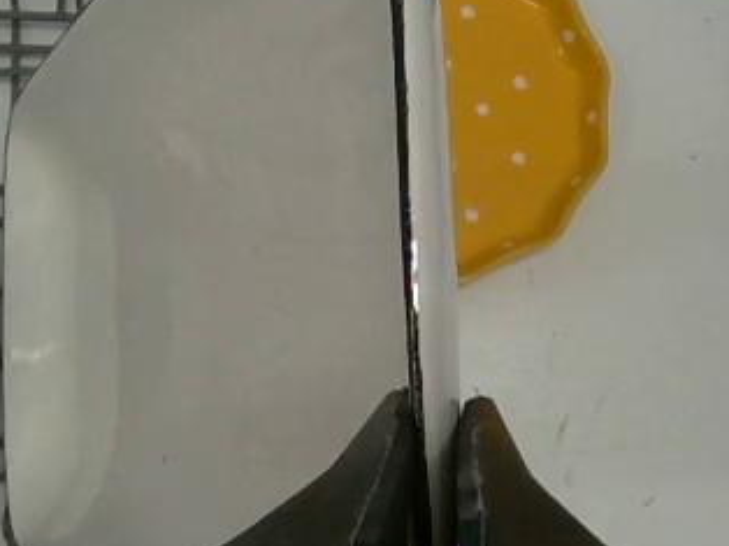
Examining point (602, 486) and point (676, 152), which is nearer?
point (602, 486)

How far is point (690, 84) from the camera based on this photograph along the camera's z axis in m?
0.50

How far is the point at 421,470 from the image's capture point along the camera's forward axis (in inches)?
4.14

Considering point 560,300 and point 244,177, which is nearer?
point 244,177

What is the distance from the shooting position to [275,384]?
188 millimetres

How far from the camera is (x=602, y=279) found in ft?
1.55

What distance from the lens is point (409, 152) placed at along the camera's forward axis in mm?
129

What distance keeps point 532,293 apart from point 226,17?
302 millimetres

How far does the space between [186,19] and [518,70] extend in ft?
0.99

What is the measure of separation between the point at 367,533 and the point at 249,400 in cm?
11.0

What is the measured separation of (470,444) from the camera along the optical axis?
0.370ft

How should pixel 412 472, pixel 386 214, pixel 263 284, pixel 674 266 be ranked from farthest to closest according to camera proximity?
pixel 674 266 → pixel 263 284 → pixel 386 214 → pixel 412 472

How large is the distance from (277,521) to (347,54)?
10.2 centimetres

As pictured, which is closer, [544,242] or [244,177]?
[244,177]

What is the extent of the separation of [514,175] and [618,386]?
0.403 feet

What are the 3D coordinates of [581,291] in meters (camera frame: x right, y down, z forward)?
(0.114, 0.010, 0.469)

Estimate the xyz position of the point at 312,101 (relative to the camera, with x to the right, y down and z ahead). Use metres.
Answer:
(-0.009, -0.033, 0.178)

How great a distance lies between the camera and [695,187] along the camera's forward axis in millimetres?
489

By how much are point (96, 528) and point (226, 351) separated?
0.07 meters

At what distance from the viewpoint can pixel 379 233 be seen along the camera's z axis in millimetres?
167

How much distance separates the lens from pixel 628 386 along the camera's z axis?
1.519 ft

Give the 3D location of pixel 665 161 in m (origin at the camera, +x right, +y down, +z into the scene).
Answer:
(0.166, -0.062, 0.490)

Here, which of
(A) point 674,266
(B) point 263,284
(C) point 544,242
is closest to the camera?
(B) point 263,284
